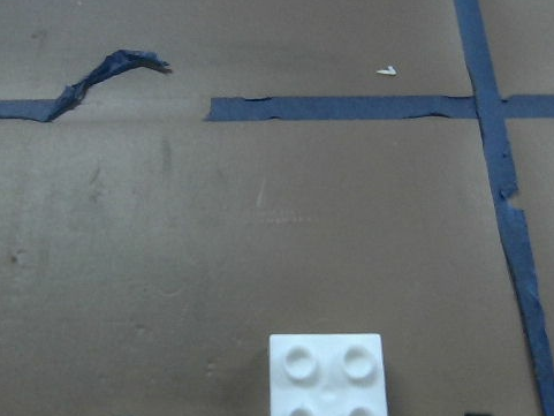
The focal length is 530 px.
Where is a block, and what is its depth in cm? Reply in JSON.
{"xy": [327, 377], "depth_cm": 14.5}
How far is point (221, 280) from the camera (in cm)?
17.6
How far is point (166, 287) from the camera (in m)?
0.175
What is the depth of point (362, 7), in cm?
21.6
